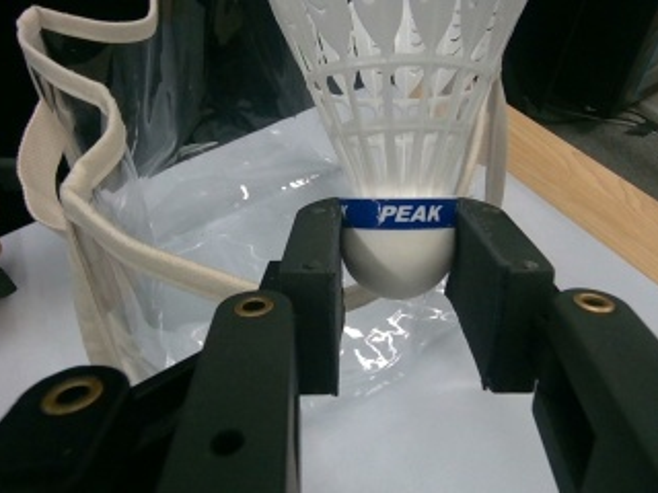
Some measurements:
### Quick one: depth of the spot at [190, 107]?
0.358 meters or so.

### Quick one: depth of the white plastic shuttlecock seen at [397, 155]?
0.098 meters or so.

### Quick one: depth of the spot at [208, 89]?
0.363 meters or so.

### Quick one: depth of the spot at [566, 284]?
0.335 meters or so.

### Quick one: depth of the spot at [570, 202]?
0.413 meters or so.

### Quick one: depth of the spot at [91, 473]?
0.052 meters or so.

